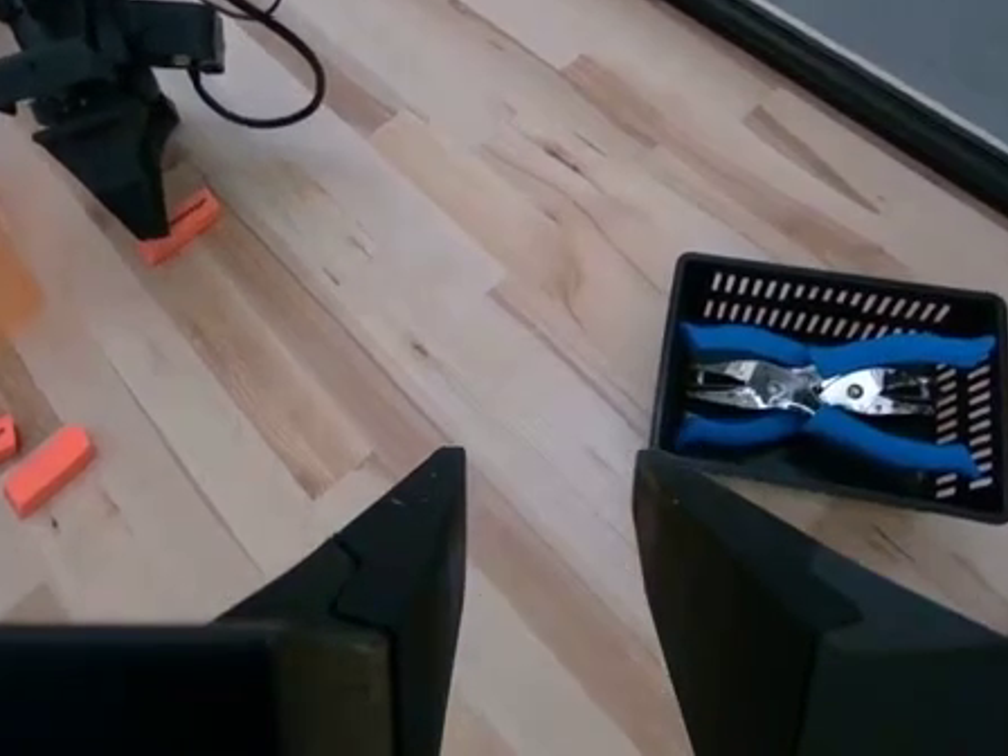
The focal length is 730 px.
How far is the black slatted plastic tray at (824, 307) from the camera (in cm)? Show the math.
Actual span ≈ 10.6 cm
Opposite edges: (829, 492), (858, 277)
Span in pixels = sqrt((858 - 829)^2 + (492 - 277)^2) = 217 px
Distance from the camera = focal length * actual span / span in pixels = 730 * 10.6 / 217 = 35.7 cm
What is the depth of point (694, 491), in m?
0.089
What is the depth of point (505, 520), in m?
0.389
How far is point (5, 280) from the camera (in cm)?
46.7
